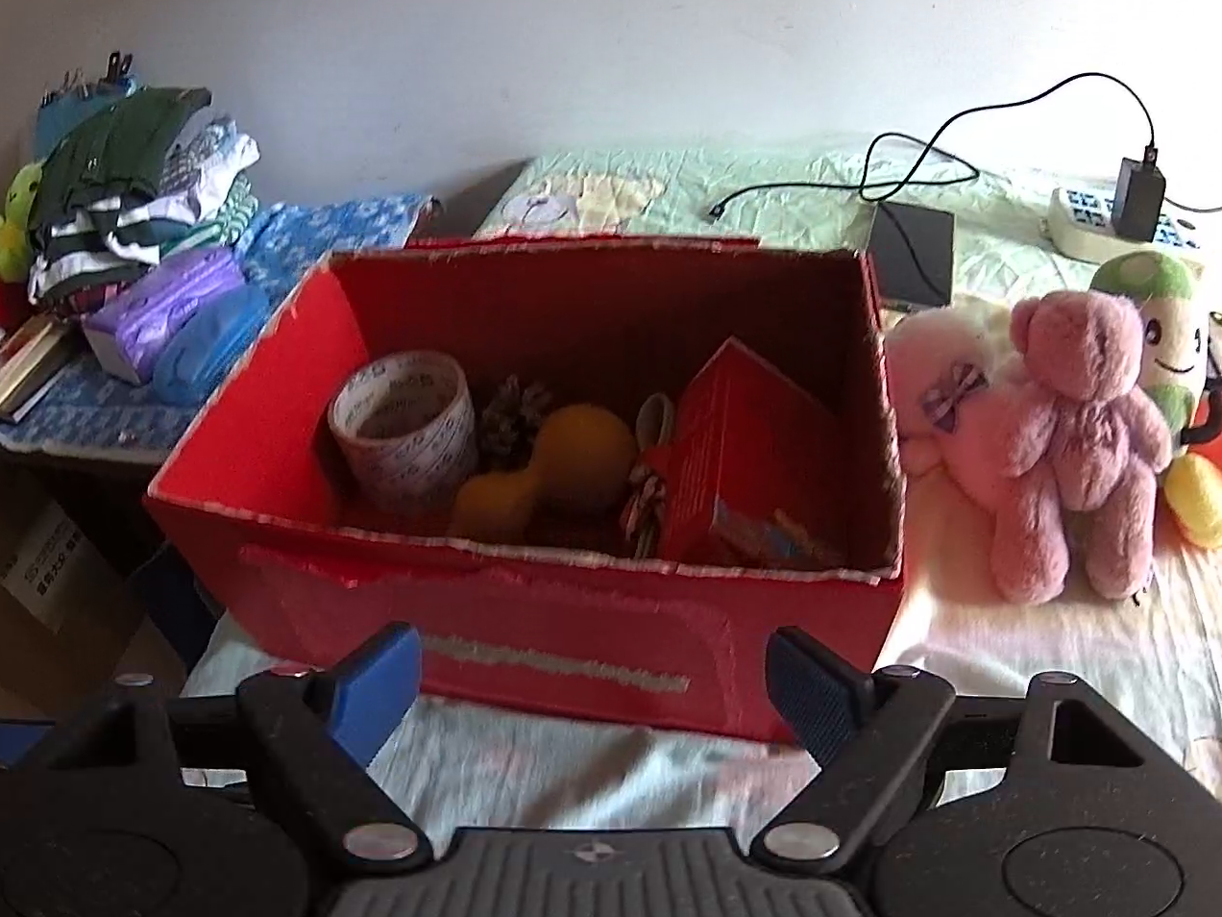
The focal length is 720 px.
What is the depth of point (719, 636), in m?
0.224
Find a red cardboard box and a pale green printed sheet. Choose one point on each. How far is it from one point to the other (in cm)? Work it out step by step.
Red cardboard box: pixel (556, 632), depth ≈ 24.3 cm
Pale green printed sheet: pixel (1170, 667), depth ≈ 26.6 cm
Difference across the image ≈ 30.9 cm
Depth difference = 26.6 - 24.3 = 2.3 cm
Total distance = √(difference across the image² + depth difference²) = √(30.9² + 2.3²) = 31.0 cm
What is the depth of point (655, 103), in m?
0.698
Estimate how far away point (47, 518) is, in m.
1.052
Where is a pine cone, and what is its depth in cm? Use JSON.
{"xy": [510, 416], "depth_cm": 39.6}
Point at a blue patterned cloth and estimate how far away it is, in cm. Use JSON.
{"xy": [114, 402], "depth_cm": 56.5}
